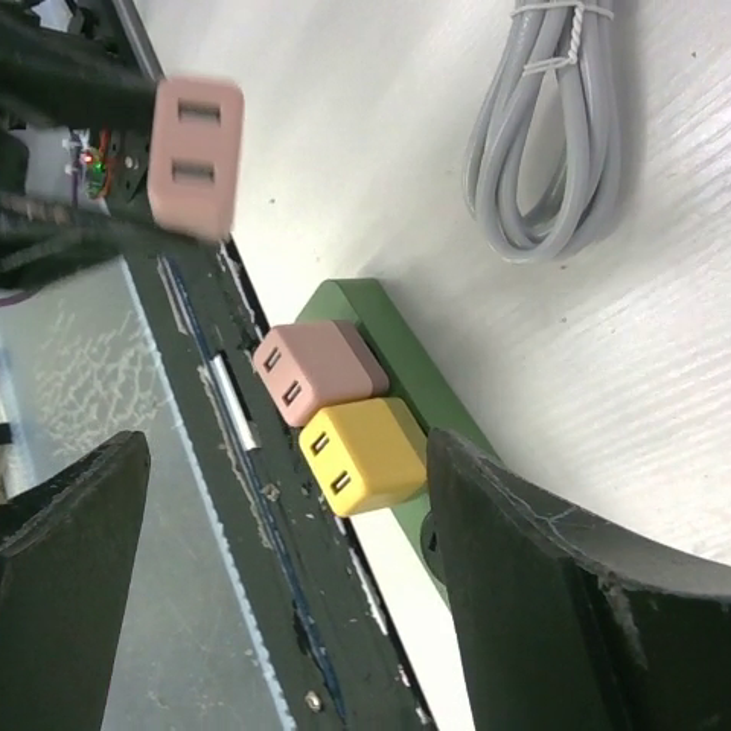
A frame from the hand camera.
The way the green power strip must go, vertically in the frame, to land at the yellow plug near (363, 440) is down.
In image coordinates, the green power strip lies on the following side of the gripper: right.
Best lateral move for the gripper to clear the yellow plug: left.
